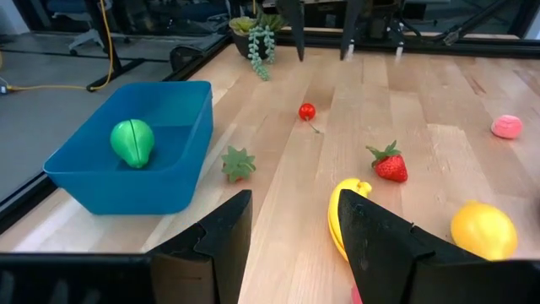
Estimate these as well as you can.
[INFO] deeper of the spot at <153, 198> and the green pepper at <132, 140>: the green pepper at <132, 140>
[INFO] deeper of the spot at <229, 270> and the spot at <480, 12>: the spot at <480, 12>
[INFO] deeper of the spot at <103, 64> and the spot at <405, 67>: the spot at <103, 64>
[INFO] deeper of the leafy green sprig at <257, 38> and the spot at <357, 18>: the leafy green sprig at <257, 38>
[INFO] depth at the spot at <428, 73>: 53 cm
